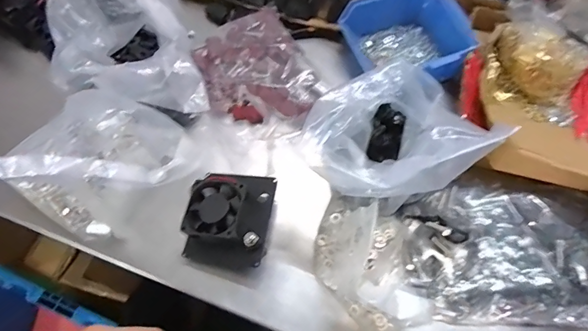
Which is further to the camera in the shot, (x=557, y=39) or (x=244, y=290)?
(x=557, y=39)

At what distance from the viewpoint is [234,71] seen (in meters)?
0.502

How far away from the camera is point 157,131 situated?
39.6 cm

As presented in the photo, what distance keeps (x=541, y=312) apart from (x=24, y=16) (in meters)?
0.709

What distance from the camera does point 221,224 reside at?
396 millimetres

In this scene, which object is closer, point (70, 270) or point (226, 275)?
point (226, 275)

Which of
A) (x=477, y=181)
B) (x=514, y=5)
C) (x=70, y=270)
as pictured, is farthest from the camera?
(x=70, y=270)

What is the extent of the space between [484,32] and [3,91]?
0.728 metres

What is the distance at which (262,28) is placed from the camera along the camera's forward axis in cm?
51.7

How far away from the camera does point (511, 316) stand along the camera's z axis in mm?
384

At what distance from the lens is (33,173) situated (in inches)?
12.06

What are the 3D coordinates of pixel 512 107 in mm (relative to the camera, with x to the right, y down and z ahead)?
(272, -72, 486)

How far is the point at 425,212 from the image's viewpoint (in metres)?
0.423

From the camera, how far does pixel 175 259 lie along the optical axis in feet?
1.356

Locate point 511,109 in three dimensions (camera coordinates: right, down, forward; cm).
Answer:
(26.9, -7.0, 48.4)

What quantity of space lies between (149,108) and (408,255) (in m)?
0.307

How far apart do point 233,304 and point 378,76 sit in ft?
0.928

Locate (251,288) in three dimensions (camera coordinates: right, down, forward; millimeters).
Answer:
(-45, 130, 414)

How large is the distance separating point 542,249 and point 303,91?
31.2cm

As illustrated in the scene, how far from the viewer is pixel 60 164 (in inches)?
12.32

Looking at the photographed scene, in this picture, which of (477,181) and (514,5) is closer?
(477,181)

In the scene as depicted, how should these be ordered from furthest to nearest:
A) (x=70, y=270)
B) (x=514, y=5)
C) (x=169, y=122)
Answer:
1. (x=70, y=270)
2. (x=514, y=5)
3. (x=169, y=122)

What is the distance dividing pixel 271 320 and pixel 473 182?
266 mm
